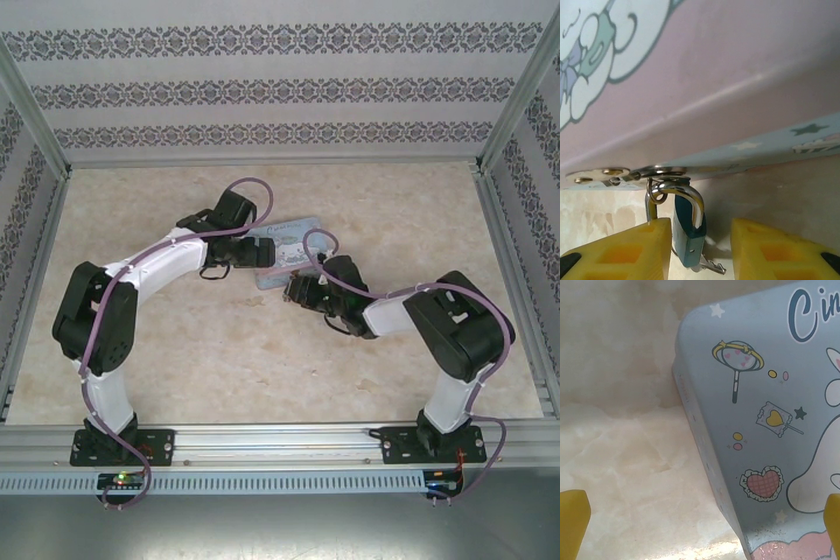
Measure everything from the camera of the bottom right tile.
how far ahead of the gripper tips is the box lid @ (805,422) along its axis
For the fingertips to be even with the box lid @ (805,422), the arm must advance 0.024 m.
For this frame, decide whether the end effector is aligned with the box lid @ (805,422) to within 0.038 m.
nope
